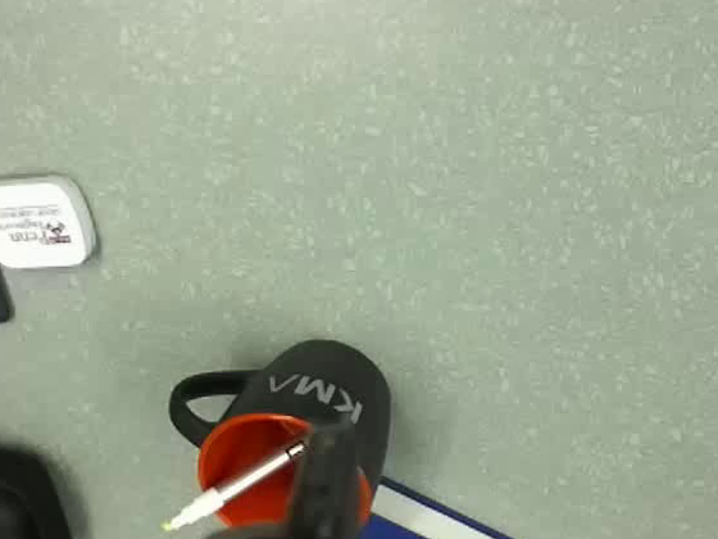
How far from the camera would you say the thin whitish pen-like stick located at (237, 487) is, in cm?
47.0 centimetres
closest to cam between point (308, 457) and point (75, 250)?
Point (308, 457)
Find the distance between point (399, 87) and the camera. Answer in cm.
44.6 centimetres
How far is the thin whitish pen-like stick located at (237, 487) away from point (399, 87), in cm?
21.1 centimetres
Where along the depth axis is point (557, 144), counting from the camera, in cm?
43.7 centimetres
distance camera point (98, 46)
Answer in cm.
47.7 centimetres
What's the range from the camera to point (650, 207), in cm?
43.8 centimetres
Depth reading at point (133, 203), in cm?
51.2 centimetres
